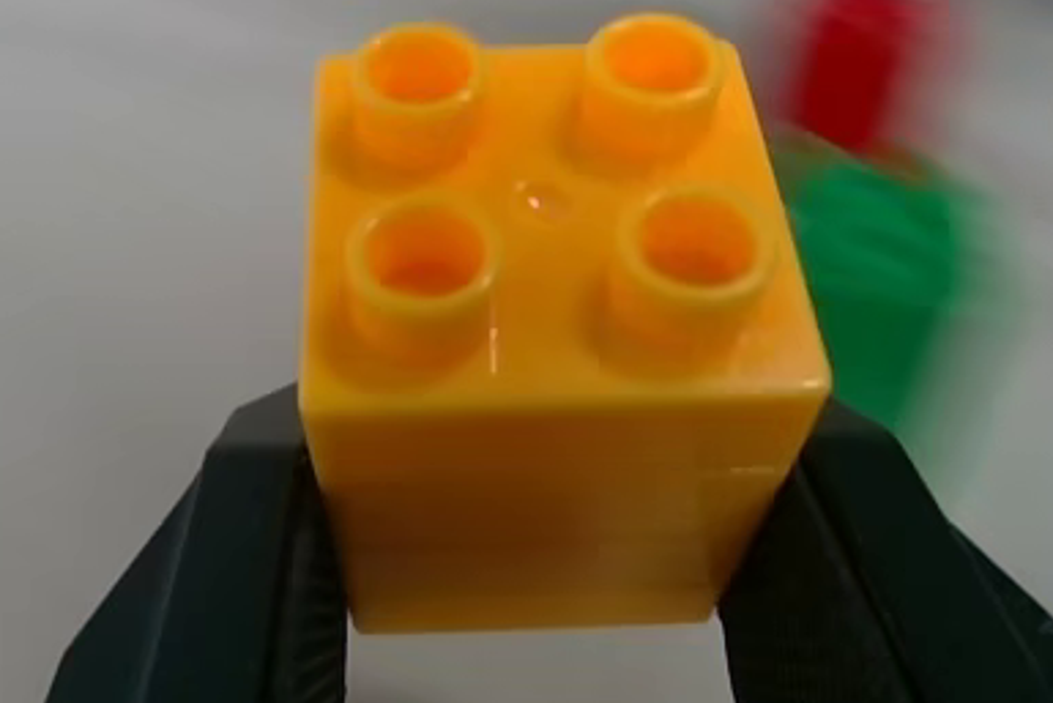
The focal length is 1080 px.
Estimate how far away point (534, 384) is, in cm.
6.9
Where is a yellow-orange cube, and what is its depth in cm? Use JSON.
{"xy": [567, 376], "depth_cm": 7.0}
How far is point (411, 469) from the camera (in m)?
0.074
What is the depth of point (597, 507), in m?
0.077
